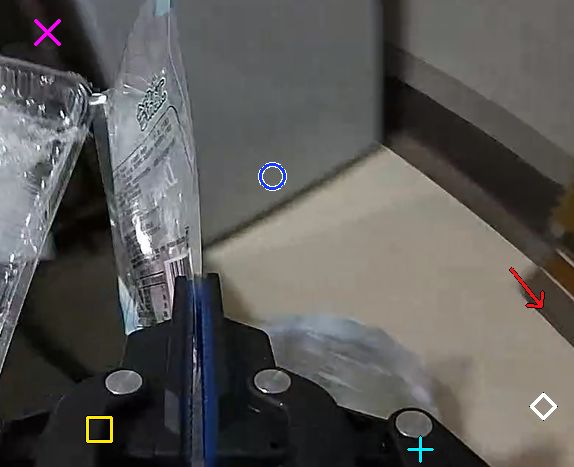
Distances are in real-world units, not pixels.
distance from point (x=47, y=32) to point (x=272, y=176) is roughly 49 centimetres
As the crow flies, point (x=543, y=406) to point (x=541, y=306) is 19 centimetres.
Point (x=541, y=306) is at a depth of 73 centimetres.
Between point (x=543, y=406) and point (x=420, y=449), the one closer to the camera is point (x=420, y=449).
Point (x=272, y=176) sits 87 centimetres from the camera.
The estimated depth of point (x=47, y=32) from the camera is 60 centimetres.
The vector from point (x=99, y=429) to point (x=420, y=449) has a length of 5 centimetres.
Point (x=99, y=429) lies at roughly 6 centimetres from the camera.
